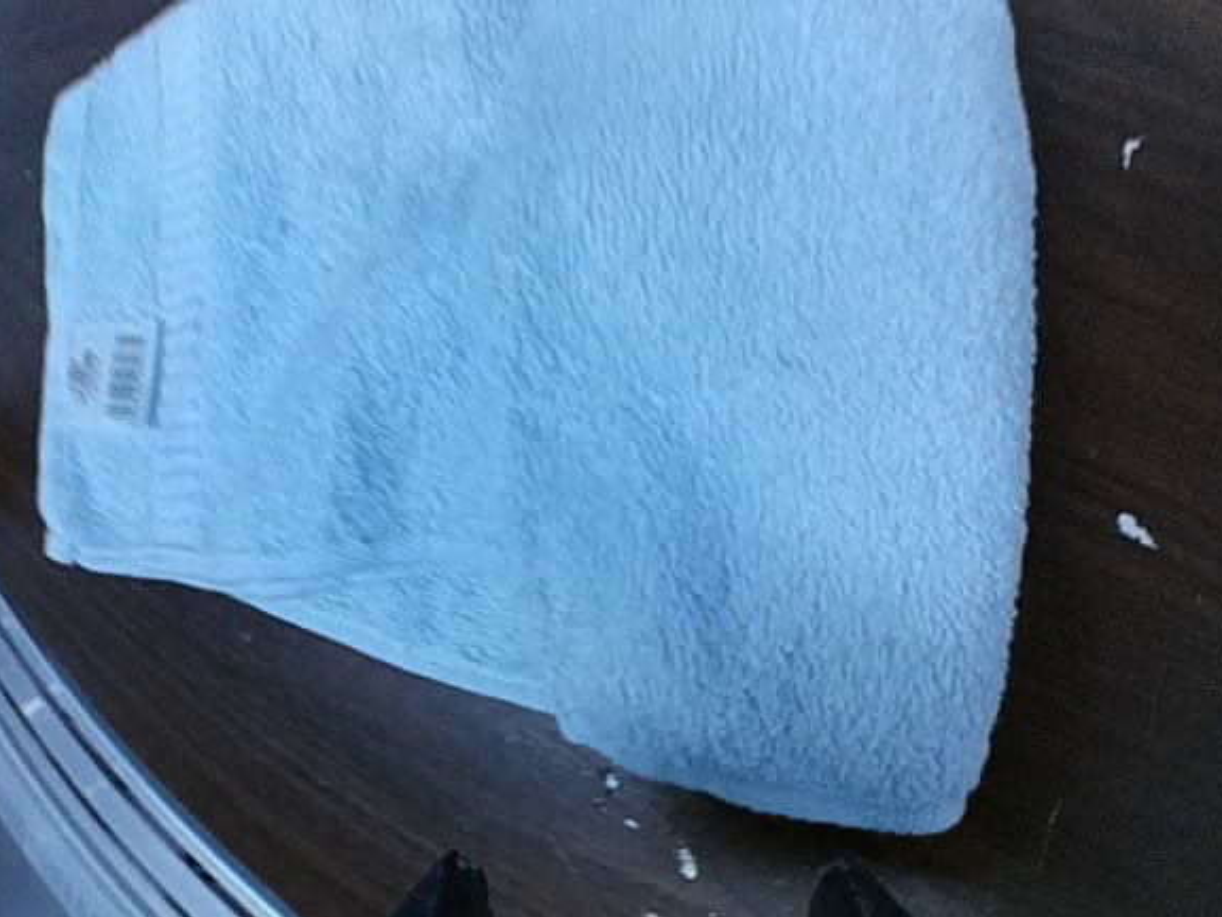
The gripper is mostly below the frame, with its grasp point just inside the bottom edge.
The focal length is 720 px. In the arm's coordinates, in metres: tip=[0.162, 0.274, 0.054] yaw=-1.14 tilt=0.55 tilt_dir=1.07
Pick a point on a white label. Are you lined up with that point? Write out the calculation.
White label: at (111, 359)
Where the gripper would land: (714, 798)
Offset right in the picture ≈ -0.156 m
Offset up in the picture ≈ 0.098 m
Picture right, in the arm's axes = (cos(yaw), sin(yaw)) = (cos(-1.14), sin(-1.14)) = (0.418, -0.909)
Picture up, in the arm's axes = (-sin(yaw), cos(yaw)) = (0.909, 0.418)
Move = offset right · picture right + offset up · picture up = -0.156 · (0.418, -0.909) + 0.098 · (0.909, 0.418) = (0.024, 0.183) m
New position = tip + move = (0.162, 0.274) + (0.024, 0.183) = (0.186, 0.457) m
Length of the move = √(0.024² + 0.183²) = 0.185 m
Lined up (within 0.02 m)? 0.185 ≥ 0.02, so no
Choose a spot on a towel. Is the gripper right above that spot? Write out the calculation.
Towel: at (561, 351)
Where the gripper would land: (714, 798)
Offset right in the picture ≈ -0.015 m
Offset up in the picture ≈ 0.078 m
Picture right, in the arm's axes = (cos(yaw), sin(yaw)) = (cos(-1.14), sin(-1.14)) = (0.418, -0.909)
Picture up, in the arm's axes = (-sin(yaw), cos(yaw)) = (0.909, 0.418)
Move = offset right · picture right + offset up · picture up = -0.015 · (0.418, -0.909) + 0.078 · (0.909, 0.418) = (0.065, 0.046) m
New position = tip + move = (0.162, 0.274) + (0.065, 0.046) = (0.227, 0.320) m
Length of the move = √(0.065² + 0.046²) = 0.080 m
Lined up (within 0.02 m)? 0.080 ≥ 0.02, so no
